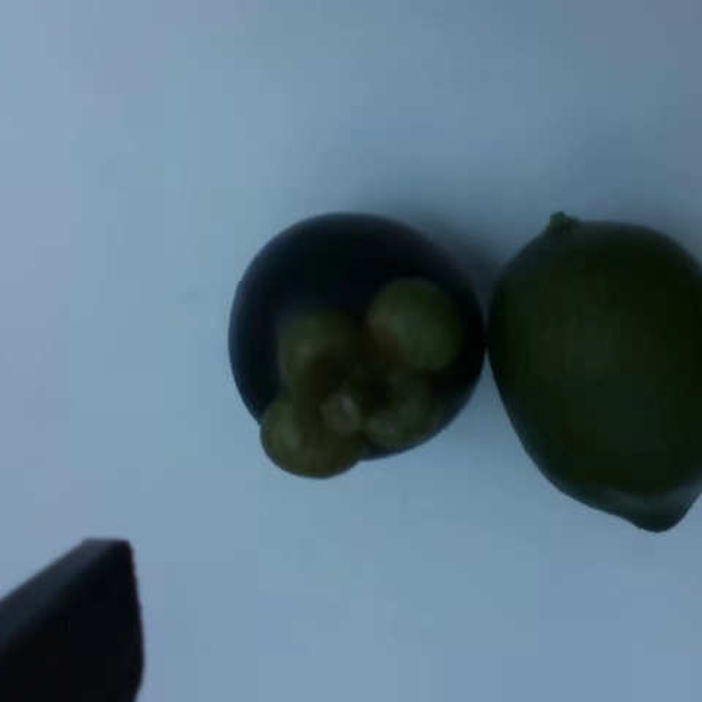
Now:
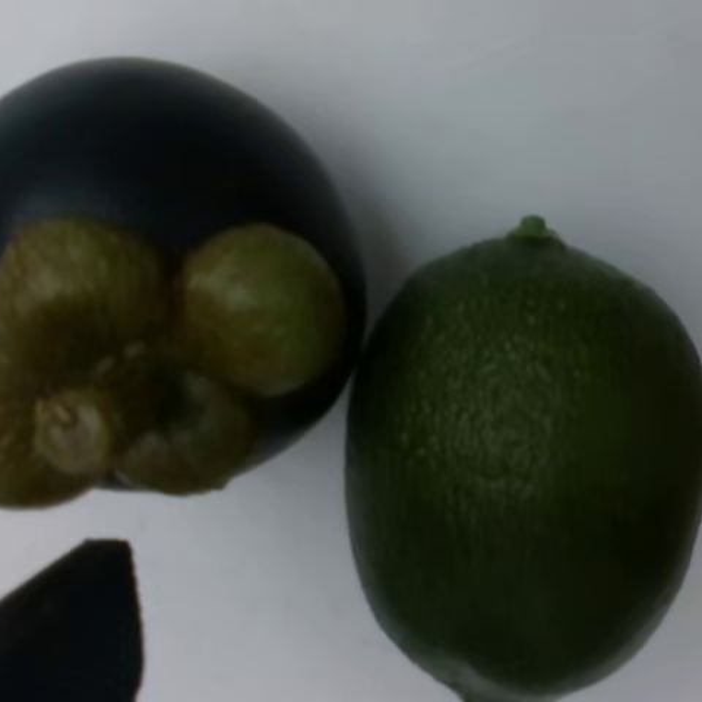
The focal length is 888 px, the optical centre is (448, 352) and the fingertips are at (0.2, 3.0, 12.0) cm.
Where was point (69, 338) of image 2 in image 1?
[325, 374]
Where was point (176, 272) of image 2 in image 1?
[363, 321]
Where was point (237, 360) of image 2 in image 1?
[409, 355]
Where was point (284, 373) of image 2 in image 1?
[436, 355]
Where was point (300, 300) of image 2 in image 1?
[430, 311]
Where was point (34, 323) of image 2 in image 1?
[306, 371]
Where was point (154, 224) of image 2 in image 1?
[344, 301]
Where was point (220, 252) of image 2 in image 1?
[380, 302]
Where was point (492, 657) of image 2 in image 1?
[629, 478]
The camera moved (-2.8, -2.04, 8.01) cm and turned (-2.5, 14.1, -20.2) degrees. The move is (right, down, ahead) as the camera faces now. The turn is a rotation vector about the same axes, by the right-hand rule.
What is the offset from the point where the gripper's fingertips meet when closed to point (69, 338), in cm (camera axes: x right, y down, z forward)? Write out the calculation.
In image 1: (325, 374)
Lens distortion: small
Without the rotation = (325, 374) rotated by (2.5, -14.1, 20.2) degrees = (101, 249)
Parallax in y = 249 − 338 = -89 px
Pixels from centre = 249 − 352 = -103 px
Depth = (focal length × move down − pixels from centre × move ahead) / parallax = (888 × (-2.04) − (-103) × 8.01) / (-89) = (-1811.52 − (-825.03)) / (-89) = -986.49 / (-89) = 11.1 cm
Right of the camera = (x − centre x) × depth / focal length = (69 − 448) × 11.1 / 888 = -4.7 cm
Down from the camera = (y − centre y) × depth / focal length = (338 − 352) × 11.1 / 888 = -0.2 cm
Offset = (right, down, depth) − fingertips = (-4.7, -0.2, 11.1) − (0.2, 3.0, 12.0) = (-4.9, -3.2, -0.9) cm
Between the fingers? no
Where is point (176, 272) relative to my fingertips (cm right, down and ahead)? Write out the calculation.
In image 1: (363, 321)
Lens distortion: small
Without the rotation = (363, 321) rotated by (2.5, -14.1, 20.2) degrees = (161, 211)
Parallax in y = 211 − 272 = -61 px
Pixels from centre = 211 − 352 = -141 px
Depth = (focal length × move down − pixels from centre × move ahead) / parallax = (888 × (-2.04) − (-141) × 8.01) / (-61) = (-1811.52 − (-1129.41)) / (-61) = -682.11 / (-61) = 11.2 cm
Right of the camera = (x − centre x) × depth / focal length = (176 − 448) × 11.2 / 888 = -3.4 cm
Down from the camera = (y − centre y) × depth / focal length = (272 − 352) × 11.2 / 888 = -1.0 cm
Offset = (right, down, depth) − fingertips = (-3.4, -1.0, 11.2) − (0.2, 3.0, 12.0) = (-3.6, -4.0, -0.8) cm
Between the fingers? no
